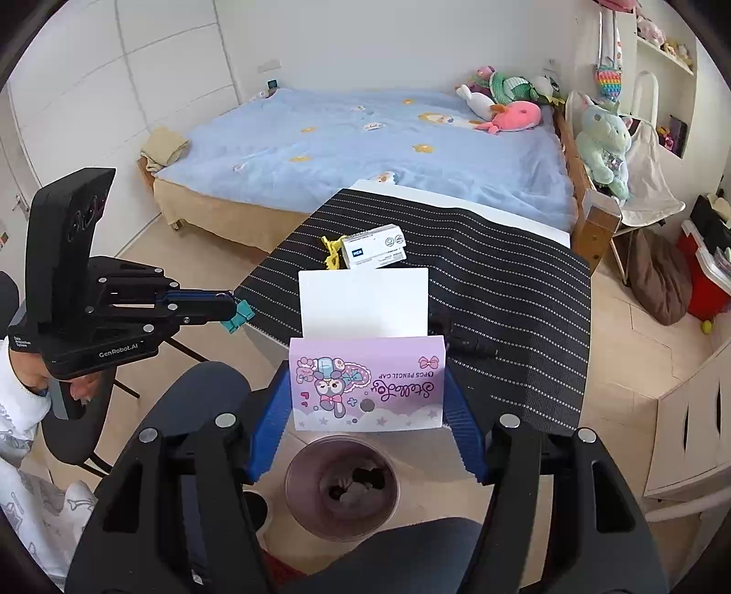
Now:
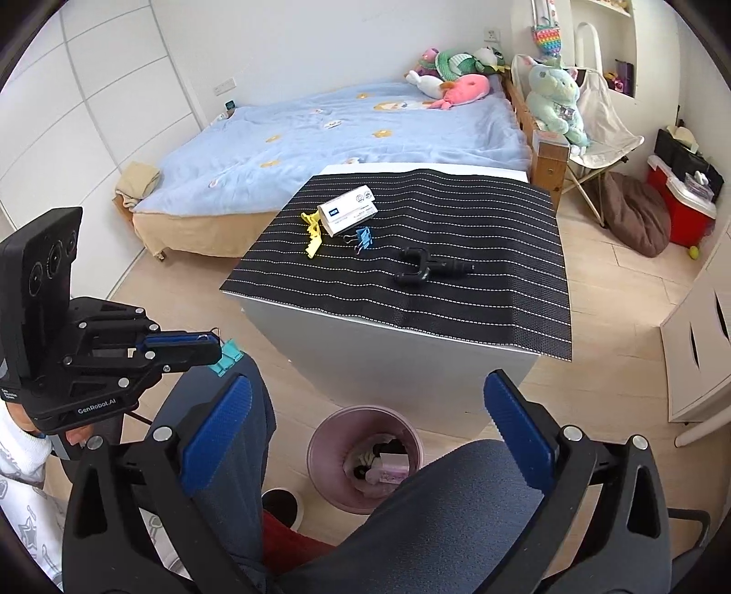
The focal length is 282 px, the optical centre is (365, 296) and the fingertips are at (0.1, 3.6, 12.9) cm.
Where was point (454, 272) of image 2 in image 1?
[475, 352]
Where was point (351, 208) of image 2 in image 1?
[378, 251]
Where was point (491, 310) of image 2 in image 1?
[504, 404]
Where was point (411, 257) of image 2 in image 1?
[434, 325]
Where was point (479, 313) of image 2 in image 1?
[491, 406]
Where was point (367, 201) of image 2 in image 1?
[397, 246]
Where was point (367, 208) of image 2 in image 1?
[394, 253]
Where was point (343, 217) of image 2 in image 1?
[367, 260]
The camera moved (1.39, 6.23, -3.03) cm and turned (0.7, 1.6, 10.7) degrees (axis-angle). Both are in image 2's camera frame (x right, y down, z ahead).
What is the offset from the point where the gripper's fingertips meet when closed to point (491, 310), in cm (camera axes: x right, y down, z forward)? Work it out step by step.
Match in image 1: (504, 404)
Lens distortion: too large to triangulate
Estimated depth ≈ 24.9 cm
Right of the camera ≈ 12.0 cm
Down from the camera ≈ 1.4 cm
From the fingertips = (right, down, depth) − fingertips = (12.0, 1.4, 24.9) − (0.1, 3.6, 12.9) = (11.9, -2.2, 12.0) cm
Between the fingers? no
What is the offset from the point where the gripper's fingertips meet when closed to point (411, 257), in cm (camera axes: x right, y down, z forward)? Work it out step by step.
Match in image 1: (434, 325)
Lens distortion: small
Corrected for the turn = (434, 325) rotated by (-0.7, -1.6, -10.7) degrees = (430, 316)
Disparity in y = 316 − 257 = 59 px
Pixels from centre = 316 − 296 = 20 px
Depth = (focal length × move down − pixels from centre × move ahead) / disparity = (282 × 6.23 − 20 × (-3.03)) / 59 = (1756.86 − (-60.6)) / 59 = 1817.46 / 59 = 30.8 cm
Right of the camera = (x − centre x) × depth / focal length = (411 − 365) × 30.8 / 282 = 5.0 cm
Down from the camera = (y − centre y) × depth / focal length = (257 − 296) × 30.8 / 282 = -4.3 cm
From the fingertips = (right, down, depth) − fingertips = (5.0, -4.3, 30.8) − (0.1, 3.6, 12.9) = (4.9, -7.9, 17.9) cm
Between the fingers? no
